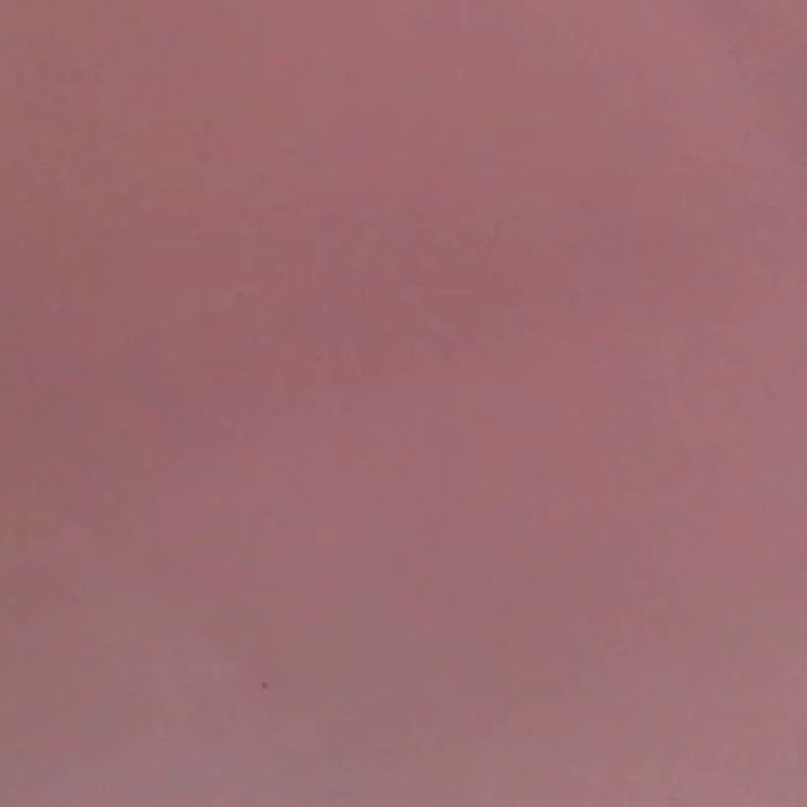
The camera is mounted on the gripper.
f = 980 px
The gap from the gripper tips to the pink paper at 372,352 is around 0.07m.
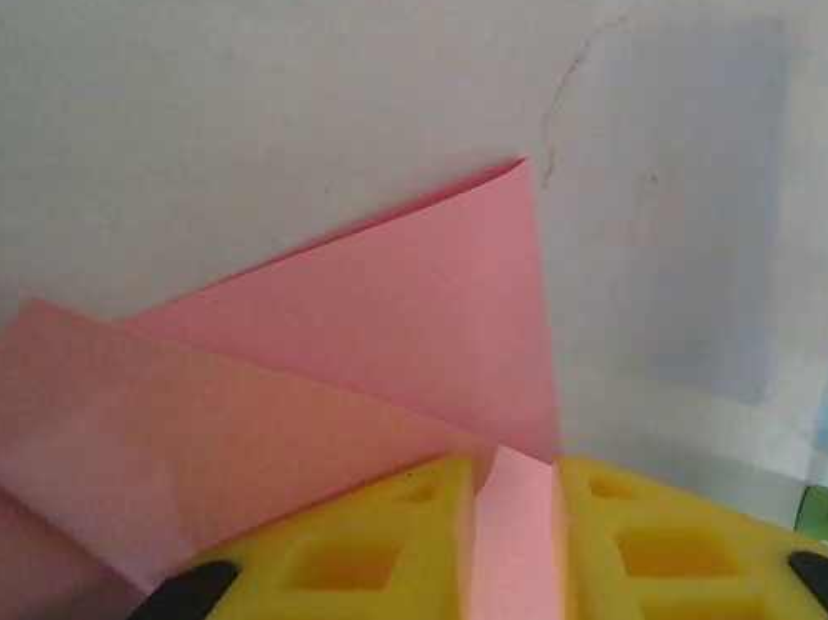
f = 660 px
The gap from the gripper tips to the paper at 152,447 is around 0.05m.
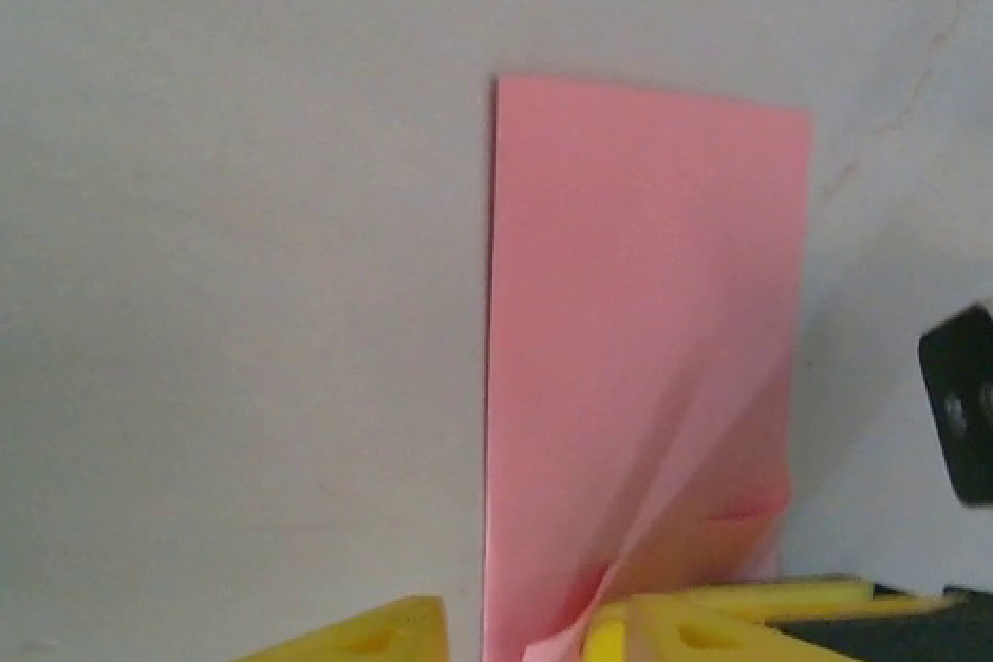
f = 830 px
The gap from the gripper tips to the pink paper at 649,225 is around 0.10m.
